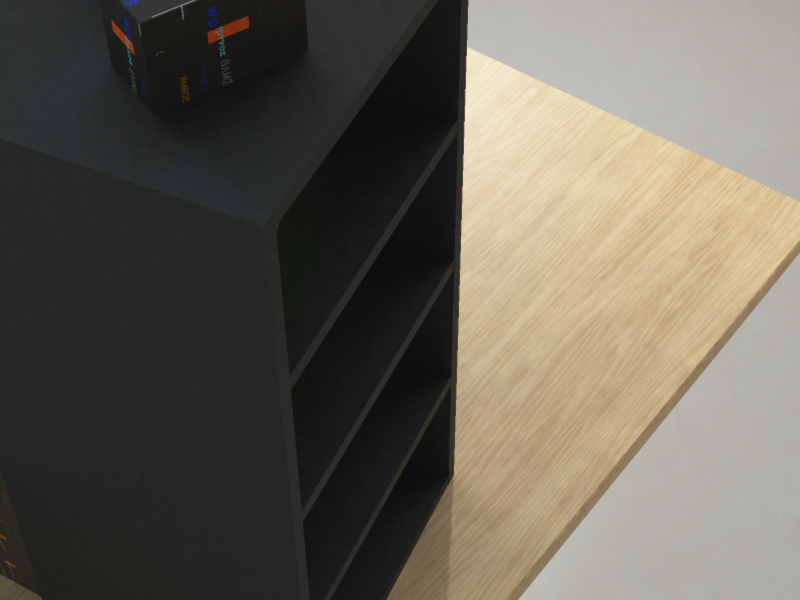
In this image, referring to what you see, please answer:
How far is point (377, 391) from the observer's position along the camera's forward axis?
140.6cm

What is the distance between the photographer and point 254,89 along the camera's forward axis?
113.9cm

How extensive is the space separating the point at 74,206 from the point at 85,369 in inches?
7.54

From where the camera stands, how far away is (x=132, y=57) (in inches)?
43.52

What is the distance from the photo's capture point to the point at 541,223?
2036mm

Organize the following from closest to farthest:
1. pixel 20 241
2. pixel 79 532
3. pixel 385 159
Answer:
1. pixel 20 241
2. pixel 385 159
3. pixel 79 532

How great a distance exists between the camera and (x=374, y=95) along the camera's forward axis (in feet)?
4.58

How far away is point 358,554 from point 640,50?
6.228 ft

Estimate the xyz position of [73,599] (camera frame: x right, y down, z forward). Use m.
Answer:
(-0.321, 0.295, 1.590)

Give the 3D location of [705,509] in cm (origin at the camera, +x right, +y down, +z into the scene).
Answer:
(48.6, 33.3, 256.9)

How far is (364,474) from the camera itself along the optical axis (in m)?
1.55

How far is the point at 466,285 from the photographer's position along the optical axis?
196.6 centimetres

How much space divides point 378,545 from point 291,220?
1.707ft

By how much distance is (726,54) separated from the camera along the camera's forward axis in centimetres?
332.4

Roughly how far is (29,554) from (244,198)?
25.17 inches

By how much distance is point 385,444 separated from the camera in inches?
61.89

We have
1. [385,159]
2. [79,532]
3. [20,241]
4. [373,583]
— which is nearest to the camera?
[20,241]

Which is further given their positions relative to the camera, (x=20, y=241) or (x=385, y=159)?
(x=385, y=159)

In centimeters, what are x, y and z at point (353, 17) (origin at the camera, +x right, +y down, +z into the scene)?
(-3.4, -20.8, 119.3)

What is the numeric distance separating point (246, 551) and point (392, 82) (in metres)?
0.42

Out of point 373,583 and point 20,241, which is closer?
point 20,241

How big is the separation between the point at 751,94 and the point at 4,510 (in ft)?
6.84
